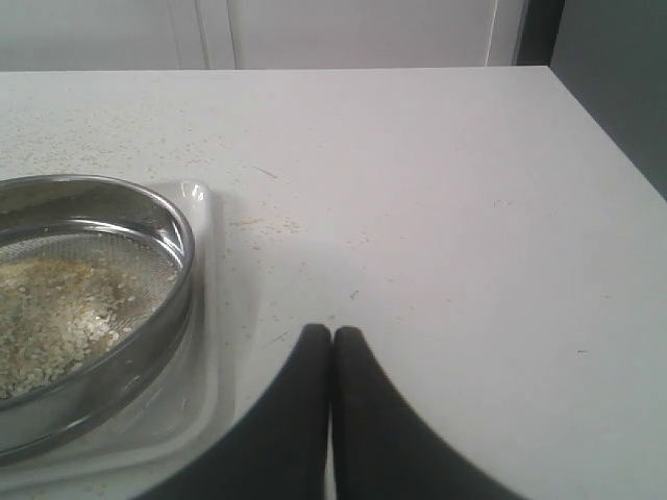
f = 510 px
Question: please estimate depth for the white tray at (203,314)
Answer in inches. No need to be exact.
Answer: 14

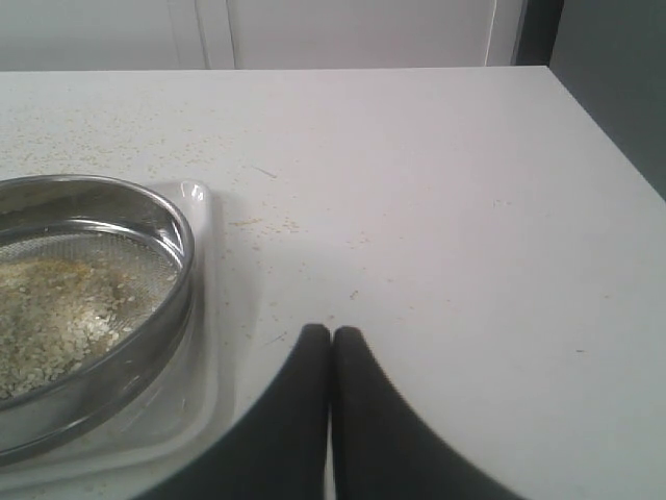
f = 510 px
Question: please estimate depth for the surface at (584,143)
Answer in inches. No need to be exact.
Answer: 21

